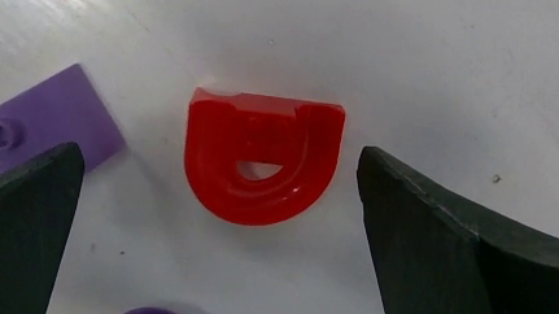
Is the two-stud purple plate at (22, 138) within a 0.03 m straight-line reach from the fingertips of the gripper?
no

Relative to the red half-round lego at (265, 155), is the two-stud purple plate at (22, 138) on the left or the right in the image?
left

